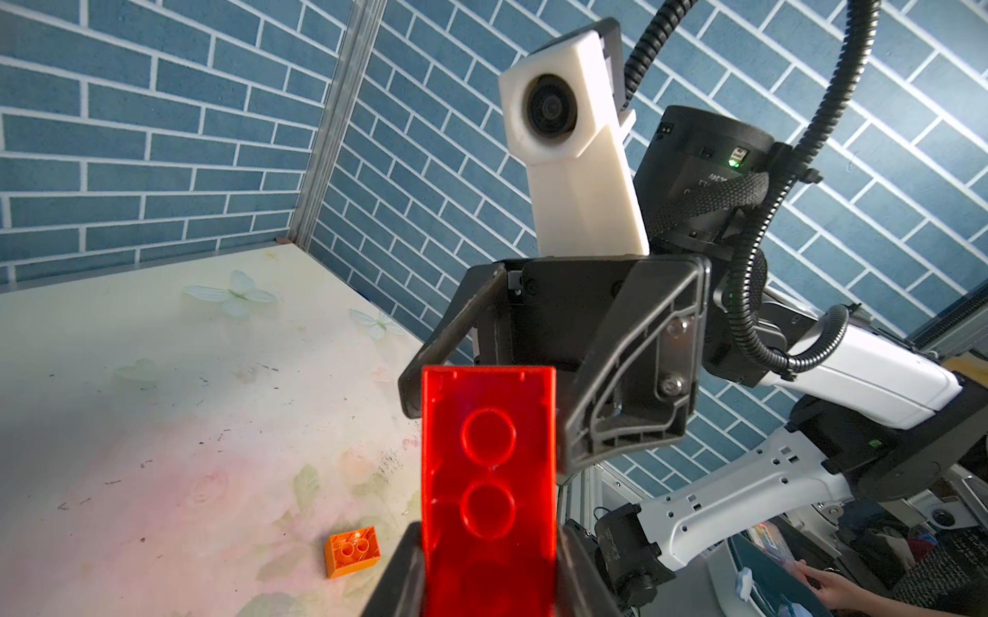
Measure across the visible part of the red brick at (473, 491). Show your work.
True size ≈ 3.0 cm
Edge pixels: (421, 491), (556, 491)
Size in the image = 556 − 421 = 135 px
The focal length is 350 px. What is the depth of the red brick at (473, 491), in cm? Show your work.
Distance from the camera = focal length × true size ÷ size in the image = 350 × 3.0 ÷ 135 = 7.8 cm
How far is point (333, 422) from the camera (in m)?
0.469
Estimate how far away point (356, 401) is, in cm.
51.5
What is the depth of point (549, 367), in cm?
8.0
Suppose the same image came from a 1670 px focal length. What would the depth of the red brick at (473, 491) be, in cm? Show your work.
Distance from the camera = focal length × true size ÷ size in the image = 1670 × 3.0 ÷ 135 = 37.1 cm
